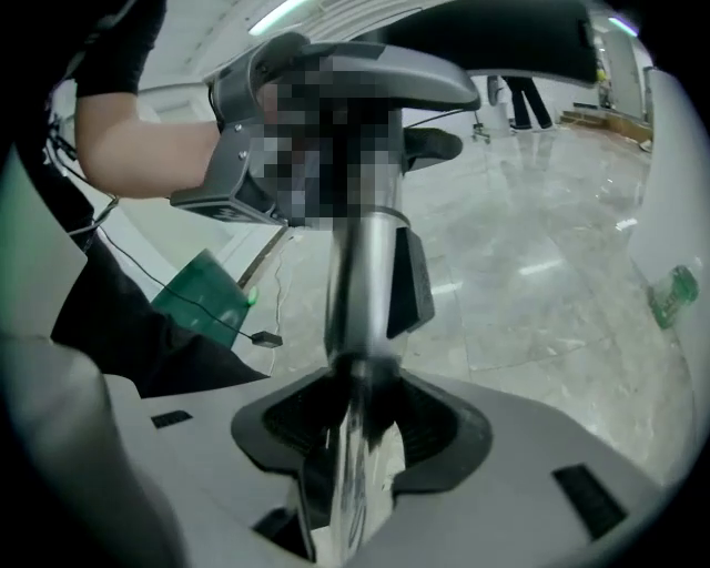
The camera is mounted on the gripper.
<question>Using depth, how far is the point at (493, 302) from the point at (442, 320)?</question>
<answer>roughly 159 millimetres</answer>
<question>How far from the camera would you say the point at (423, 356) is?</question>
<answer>roughly 421 millimetres</answer>
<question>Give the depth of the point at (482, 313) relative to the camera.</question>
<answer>roughly 407 millimetres</answer>
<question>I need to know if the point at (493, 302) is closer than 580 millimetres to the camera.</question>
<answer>yes</answer>
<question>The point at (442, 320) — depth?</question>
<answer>roughly 460 millimetres</answer>
